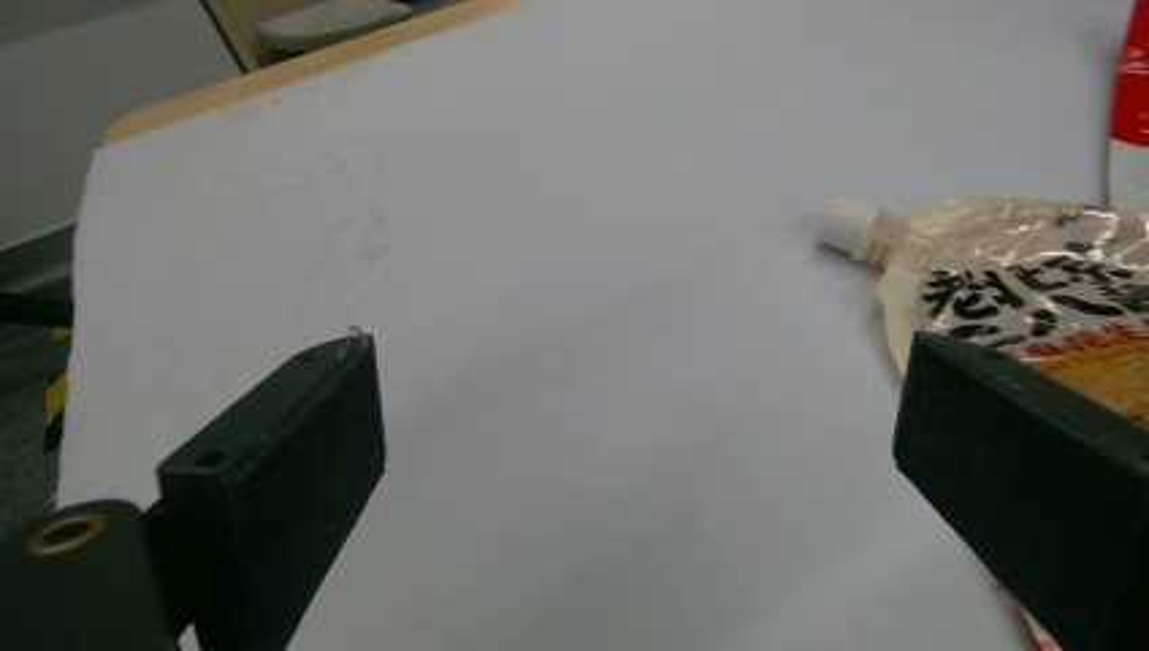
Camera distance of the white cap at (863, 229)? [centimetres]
20.6
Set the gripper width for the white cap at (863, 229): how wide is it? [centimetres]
2.5
